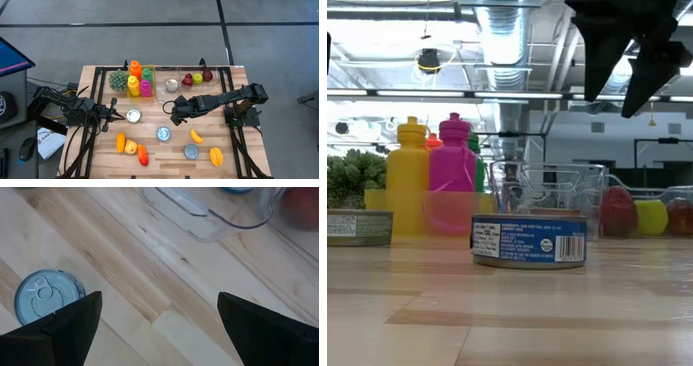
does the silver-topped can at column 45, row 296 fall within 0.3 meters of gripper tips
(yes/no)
Yes
